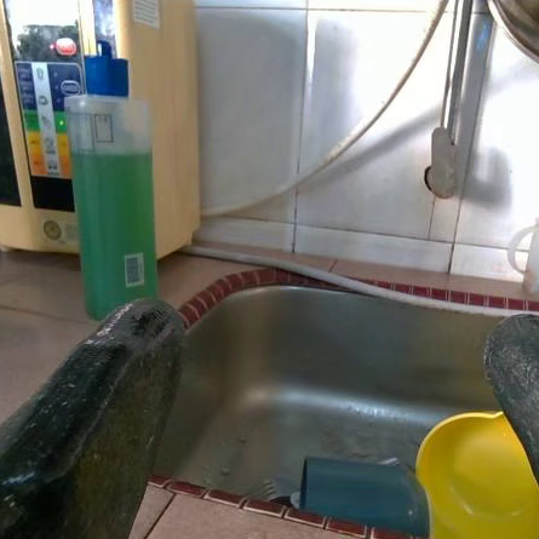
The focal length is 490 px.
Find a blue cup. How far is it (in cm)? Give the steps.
Location: (367, 493)
Edge pixels: (303, 477), (427, 504)
Size in pixels = sqrt((427 - 303)^2 + (504 - 477)^2) = 127 px
True size: about 9.5 cm
Depth = focal length * true size / size in pixels = 490 * 9.5 / 127 = 36.7 cm
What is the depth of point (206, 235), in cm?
62.9
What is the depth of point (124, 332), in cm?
7.9
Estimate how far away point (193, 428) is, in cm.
43.5
